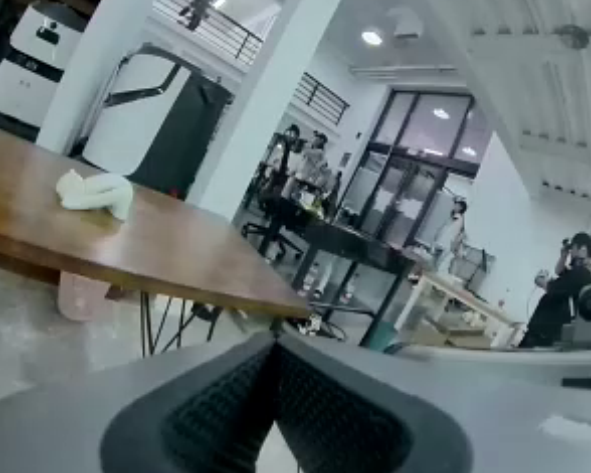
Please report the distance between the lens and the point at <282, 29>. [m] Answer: It's 1.350 m away.
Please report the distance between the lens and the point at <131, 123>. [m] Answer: It's 1.528 m away.
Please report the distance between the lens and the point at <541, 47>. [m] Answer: It's 1.783 m away.
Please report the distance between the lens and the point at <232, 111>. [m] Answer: It's 1.506 m away.
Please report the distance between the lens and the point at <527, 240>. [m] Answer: It's 4.809 m away.
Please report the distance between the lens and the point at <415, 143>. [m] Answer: It's 7.132 m away.
